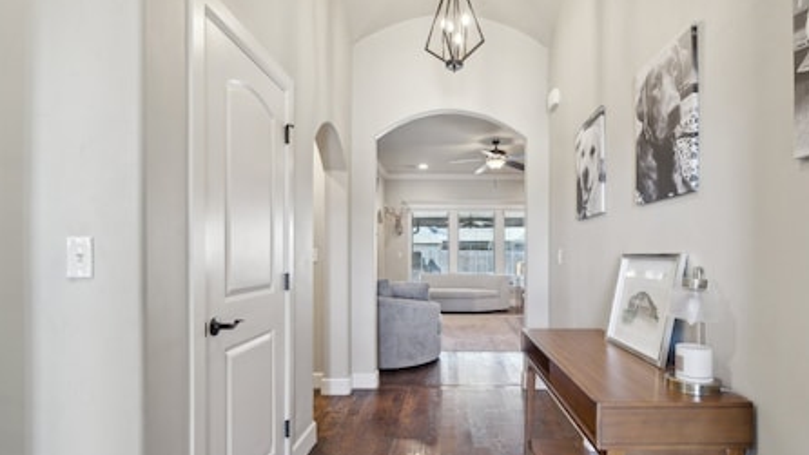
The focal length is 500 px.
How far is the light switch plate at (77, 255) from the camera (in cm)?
144.6
